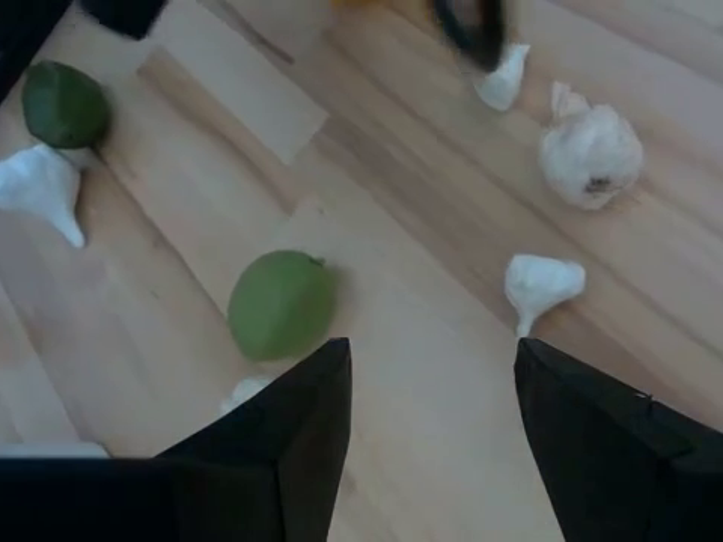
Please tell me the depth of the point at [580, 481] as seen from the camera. roughly 75 mm
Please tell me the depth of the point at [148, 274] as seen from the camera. roughly 342 mm
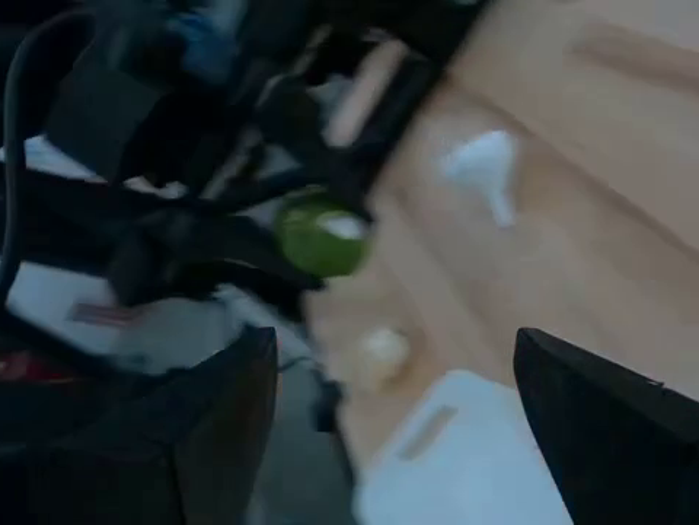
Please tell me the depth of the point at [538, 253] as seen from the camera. roughly 348 mm
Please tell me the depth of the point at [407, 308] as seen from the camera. roughly 455 mm
